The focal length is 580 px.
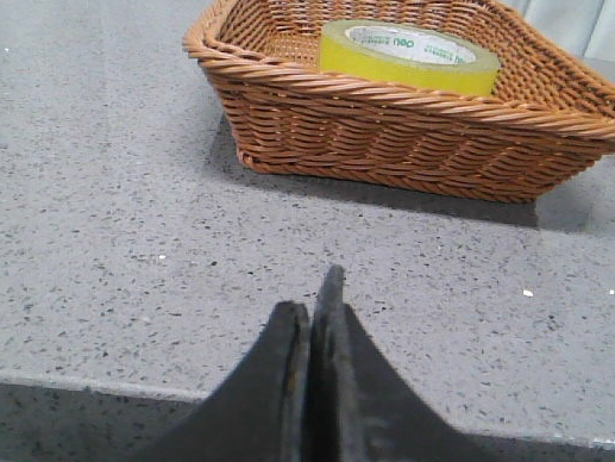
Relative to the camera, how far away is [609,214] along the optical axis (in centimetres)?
34.2

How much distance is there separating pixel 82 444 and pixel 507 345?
0.154 m

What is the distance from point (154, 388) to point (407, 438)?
0.425 feet

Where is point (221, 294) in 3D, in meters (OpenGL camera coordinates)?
(-0.033, -0.024, -0.225)

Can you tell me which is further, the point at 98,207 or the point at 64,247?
the point at 98,207

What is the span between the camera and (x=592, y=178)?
388mm

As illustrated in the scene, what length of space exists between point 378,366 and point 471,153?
0.219m

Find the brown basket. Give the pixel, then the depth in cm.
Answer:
[413,143], 28.8 cm

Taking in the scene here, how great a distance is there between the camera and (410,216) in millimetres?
302

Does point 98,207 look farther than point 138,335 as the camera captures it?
Yes

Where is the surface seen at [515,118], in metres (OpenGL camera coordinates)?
(0.095, 0.051, -0.264)

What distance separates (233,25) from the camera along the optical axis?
1.224 feet

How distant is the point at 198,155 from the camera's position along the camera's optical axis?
32.3cm

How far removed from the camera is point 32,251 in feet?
0.753

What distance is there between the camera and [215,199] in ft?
0.937

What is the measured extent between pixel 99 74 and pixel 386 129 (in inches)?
9.13

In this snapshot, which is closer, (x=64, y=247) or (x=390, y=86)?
(x=64, y=247)

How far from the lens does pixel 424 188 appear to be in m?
0.322
